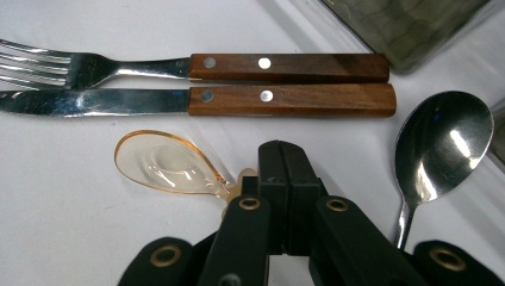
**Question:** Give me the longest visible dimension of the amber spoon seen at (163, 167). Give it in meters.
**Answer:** I'd say 0.053 m.

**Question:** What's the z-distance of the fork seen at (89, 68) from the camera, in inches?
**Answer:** Depth: 5.2 in.

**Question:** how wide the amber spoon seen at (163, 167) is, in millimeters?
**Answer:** I'd say 25 mm.

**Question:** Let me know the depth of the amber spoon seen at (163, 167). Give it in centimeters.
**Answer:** Around 11.8 cm.

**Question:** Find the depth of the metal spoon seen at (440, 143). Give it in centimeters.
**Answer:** That's 10.8 cm.

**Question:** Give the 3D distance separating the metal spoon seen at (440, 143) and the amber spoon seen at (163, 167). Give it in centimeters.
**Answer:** Straight line: 12.0 cm.

